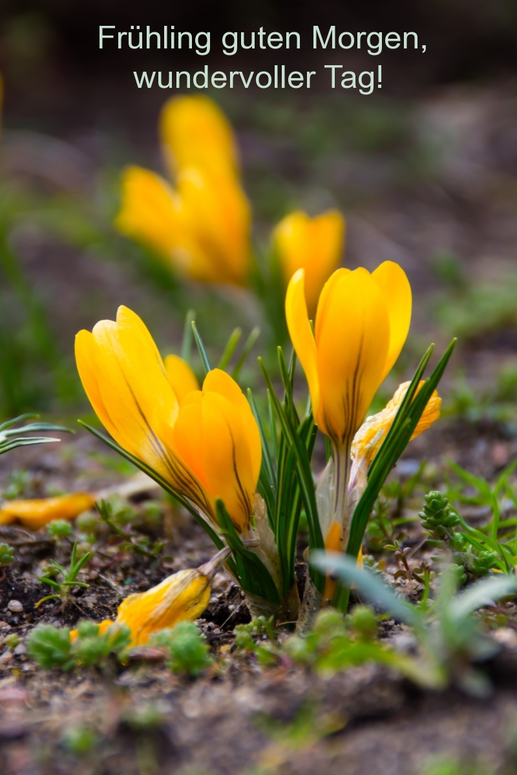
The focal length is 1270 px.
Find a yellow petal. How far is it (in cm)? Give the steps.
Pixel: (351, 354)
Opposite edges: (338, 444), (362, 268)
Apparent size = √((362 - 338)² + (444 - 268)²) = 178 px
True size ≈ 4.1 cm
Depth = focal length × true size / apparent size = 1270 × 4.1 / 178 = 29.3 cm
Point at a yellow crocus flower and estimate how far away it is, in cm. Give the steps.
Pixel: (346, 368)
Opposite edges: (327, 591), (360, 268)
Apparent size = √((360 - 327)² + (591 - 268)²) = 325 px
True size ≈ 7.6 cm
Depth = focal length × true size / apparent size = 1270 × 7.6 / 325 = 29.7 cm
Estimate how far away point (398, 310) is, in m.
0.301
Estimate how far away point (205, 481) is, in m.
0.305
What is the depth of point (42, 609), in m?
0.340
